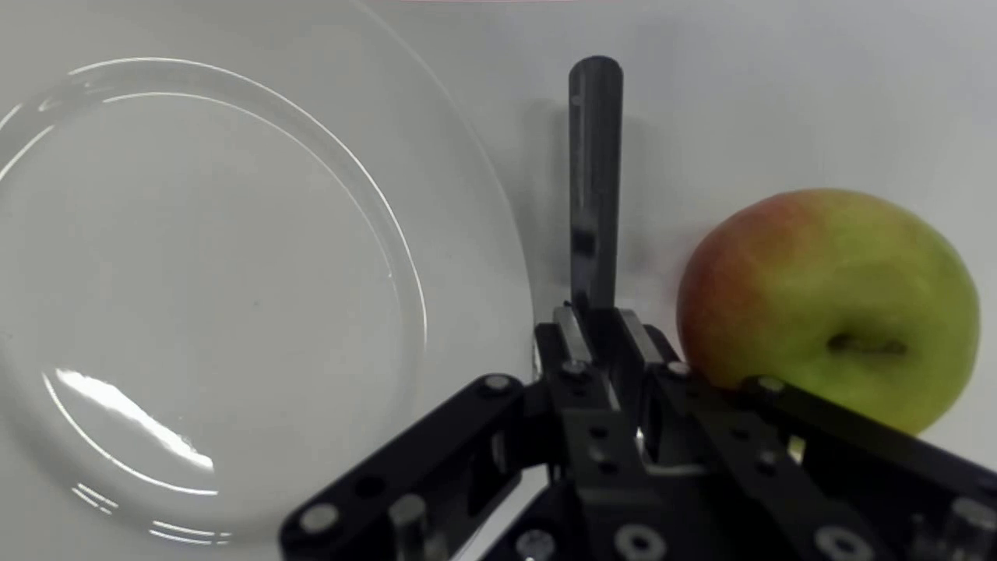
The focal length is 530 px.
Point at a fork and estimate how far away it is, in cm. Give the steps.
Pixel: (596, 164)
Edge pixels: (595, 55), (595, 308)
Size in the image = 308 − 55 = 253 px
True size ≈ 7.7 cm
Distance from the camera = focal length × true size / size in the image = 530 × 7.7 / 253 = 16.1 cm
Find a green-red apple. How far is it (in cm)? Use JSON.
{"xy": [818, 288], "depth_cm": 12.3}
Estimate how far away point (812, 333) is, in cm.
12.5
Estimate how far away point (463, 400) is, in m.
0.12
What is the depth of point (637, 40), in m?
0.17
